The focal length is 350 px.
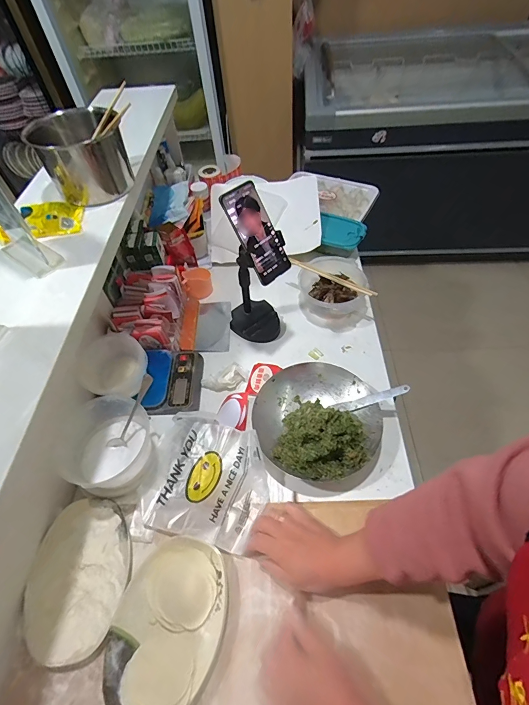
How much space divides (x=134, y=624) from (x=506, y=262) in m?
2.317

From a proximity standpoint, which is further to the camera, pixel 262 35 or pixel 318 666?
pixel 262 35

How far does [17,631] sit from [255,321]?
636 mm

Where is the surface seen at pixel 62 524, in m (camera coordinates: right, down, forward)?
(-0.311, 0.265, 0.540)

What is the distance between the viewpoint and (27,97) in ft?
5.274

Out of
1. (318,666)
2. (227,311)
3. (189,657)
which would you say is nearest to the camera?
(318,666)

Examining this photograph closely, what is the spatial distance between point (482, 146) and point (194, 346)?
1630 millimetres

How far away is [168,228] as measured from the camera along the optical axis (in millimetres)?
842

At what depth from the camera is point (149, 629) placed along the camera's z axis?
465 millimetres

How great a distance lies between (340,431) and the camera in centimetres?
56.7

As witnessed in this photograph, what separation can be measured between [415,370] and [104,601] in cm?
147.8

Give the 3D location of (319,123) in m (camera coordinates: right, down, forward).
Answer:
(0.221, -0.922, 1.417)

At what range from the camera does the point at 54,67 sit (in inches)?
57.20

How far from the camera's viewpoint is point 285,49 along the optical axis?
4.818 ft

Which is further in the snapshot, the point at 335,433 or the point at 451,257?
the point at 451,257

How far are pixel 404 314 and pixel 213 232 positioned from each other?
116.2 cm

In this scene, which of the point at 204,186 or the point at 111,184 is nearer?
the point at 111,184

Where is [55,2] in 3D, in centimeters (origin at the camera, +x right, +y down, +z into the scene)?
(-81.7, -137.3, 138.0)

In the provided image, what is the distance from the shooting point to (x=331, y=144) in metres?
1.533

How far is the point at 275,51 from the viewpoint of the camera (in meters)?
1.502

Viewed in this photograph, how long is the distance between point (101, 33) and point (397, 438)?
1.961 meters

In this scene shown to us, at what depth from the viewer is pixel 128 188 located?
0.655 meters

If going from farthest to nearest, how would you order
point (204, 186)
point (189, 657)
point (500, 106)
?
1. point (500, 106)
2. point (204, 186)
3. point (189, 657)
